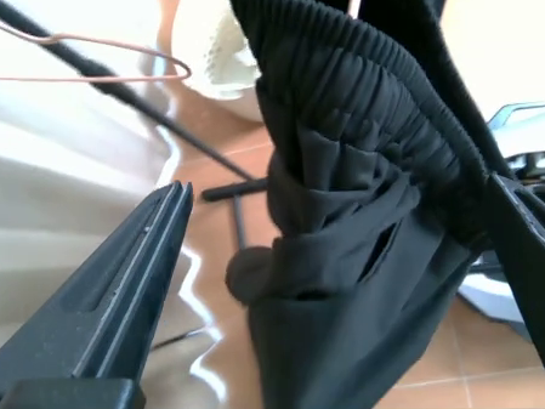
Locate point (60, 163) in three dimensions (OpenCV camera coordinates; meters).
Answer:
(-0.465, -0.091, 0.917)

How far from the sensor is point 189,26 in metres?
1.236

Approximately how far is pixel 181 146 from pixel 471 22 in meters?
1.021

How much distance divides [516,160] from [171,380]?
3.535ft

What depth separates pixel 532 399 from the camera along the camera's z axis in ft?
3.516

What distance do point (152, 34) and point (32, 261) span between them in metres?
1.073

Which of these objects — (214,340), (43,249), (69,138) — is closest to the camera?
(43,249)

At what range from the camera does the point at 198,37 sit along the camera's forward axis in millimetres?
1285

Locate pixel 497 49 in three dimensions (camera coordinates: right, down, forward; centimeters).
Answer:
(65.2, -45.2, 109.8)

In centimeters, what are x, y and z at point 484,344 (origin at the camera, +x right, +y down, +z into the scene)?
(63.4, 41.7, 112.3)

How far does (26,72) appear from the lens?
867mm

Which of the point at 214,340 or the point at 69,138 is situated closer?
the point at 69,138

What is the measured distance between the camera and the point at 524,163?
913mm

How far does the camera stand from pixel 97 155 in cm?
110.9

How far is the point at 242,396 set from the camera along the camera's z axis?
4.141 feet

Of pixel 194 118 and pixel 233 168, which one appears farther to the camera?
pixel 194 118

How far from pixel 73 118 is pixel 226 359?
0.836 meters

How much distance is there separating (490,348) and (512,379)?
0.102 meters

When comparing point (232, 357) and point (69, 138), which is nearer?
point (69, 138)

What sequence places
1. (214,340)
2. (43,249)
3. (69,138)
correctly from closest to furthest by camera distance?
(43,249), (69,138), (214,340)

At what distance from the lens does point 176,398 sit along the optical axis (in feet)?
3.581

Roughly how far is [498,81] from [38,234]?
1.219 meters

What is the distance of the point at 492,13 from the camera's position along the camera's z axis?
1.113 m
